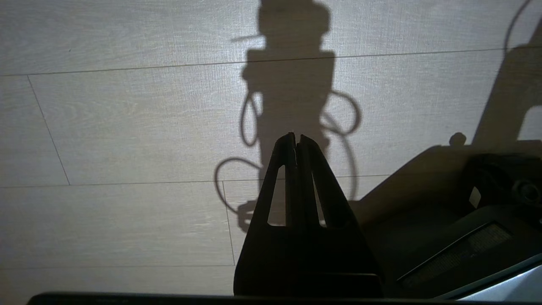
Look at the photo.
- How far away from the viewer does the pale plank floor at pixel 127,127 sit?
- 45.6 centimeters
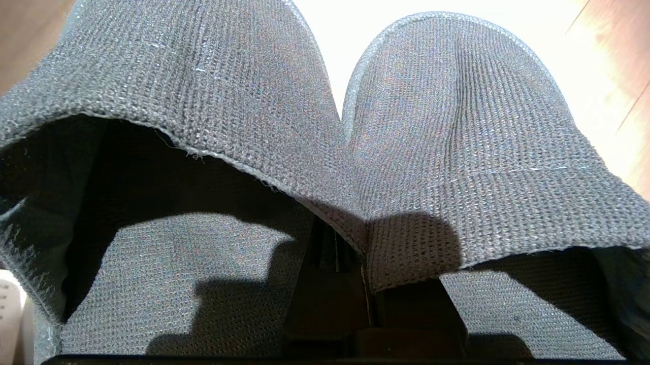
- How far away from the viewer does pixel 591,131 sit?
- 62.6 centimeters
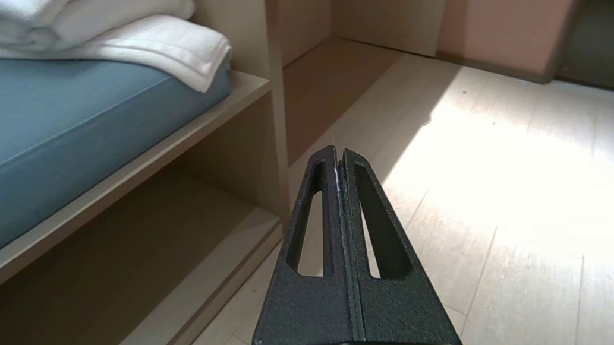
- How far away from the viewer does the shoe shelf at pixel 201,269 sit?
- 81.0 centimeters
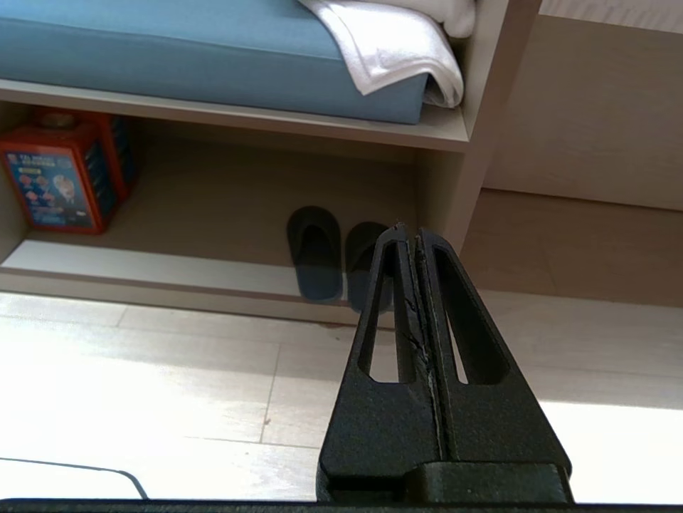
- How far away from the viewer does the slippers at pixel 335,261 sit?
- 92.3 centimeters
